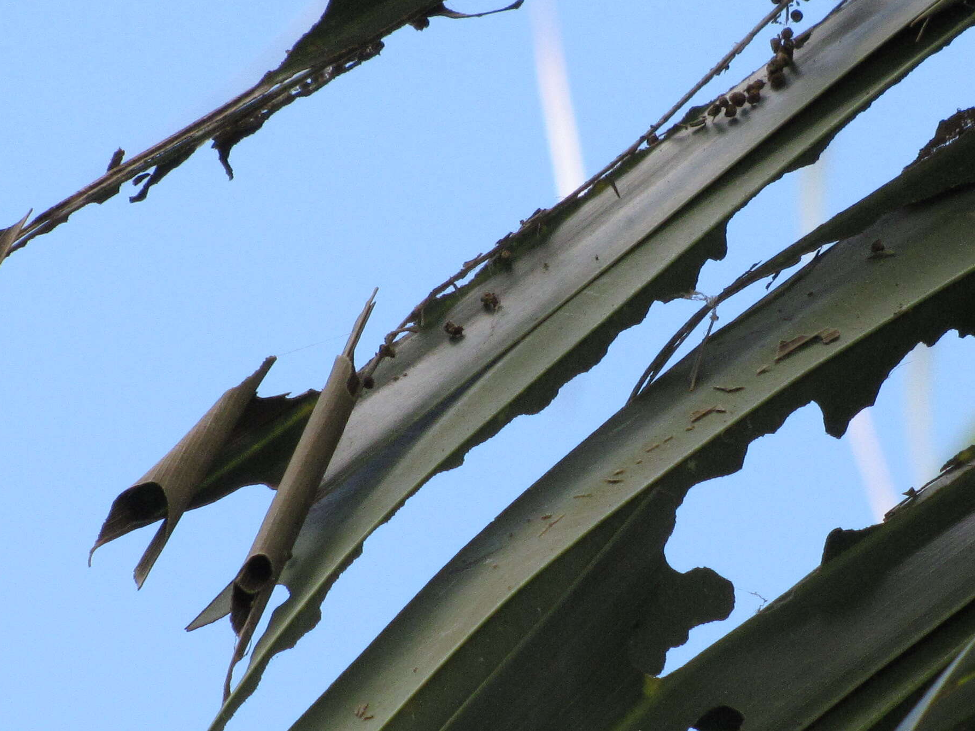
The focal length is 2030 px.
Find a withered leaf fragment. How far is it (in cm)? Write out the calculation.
Pixel: (290, 494)
Endpoints: (232, 627), (376, 292)
Size in pixels = √((376 - 232)² + (627 - 292)²) = 365 px
Real size ≈ 11.0 cm
Depth = focal length × real size / size in pixels = 2030 × 11.0 / 365 = 61.2 cm
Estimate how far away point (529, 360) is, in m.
0.649
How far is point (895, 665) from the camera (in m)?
0.562
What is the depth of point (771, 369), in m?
0.632
